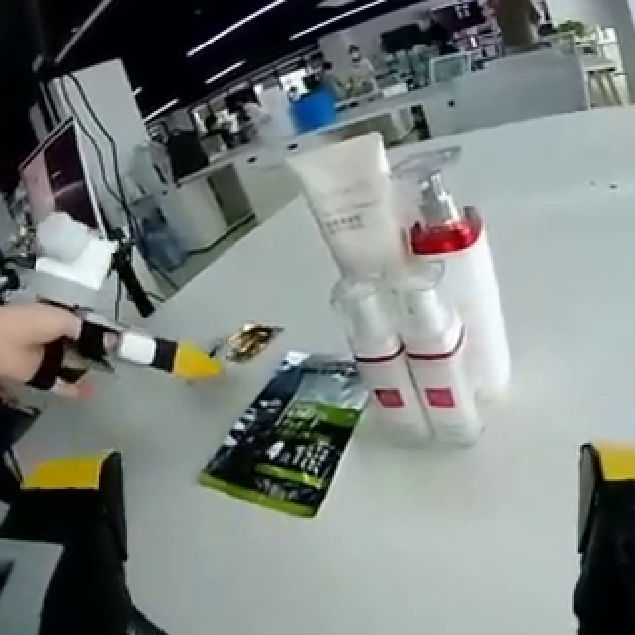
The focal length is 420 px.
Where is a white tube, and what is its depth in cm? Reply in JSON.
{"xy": [345, 179], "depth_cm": 23.4}
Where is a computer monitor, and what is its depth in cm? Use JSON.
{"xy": [56, 171], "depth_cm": 62.8}
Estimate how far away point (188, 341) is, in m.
0.52
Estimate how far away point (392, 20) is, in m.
4.71
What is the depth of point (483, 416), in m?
0.25
